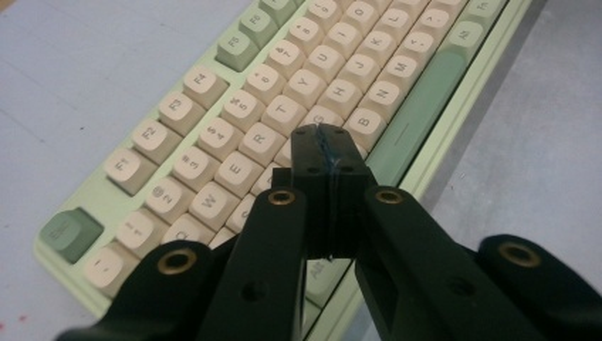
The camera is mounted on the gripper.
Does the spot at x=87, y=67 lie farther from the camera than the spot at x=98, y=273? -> Yes.
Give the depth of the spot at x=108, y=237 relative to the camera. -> 141 mm.
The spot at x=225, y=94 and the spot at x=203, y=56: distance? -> 32 mm.
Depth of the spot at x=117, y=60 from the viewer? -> 230 mm.
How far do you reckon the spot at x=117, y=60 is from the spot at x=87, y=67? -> 24 mm.
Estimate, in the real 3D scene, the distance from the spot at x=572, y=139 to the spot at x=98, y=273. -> 236 mm.
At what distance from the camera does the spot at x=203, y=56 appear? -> 177 mm.
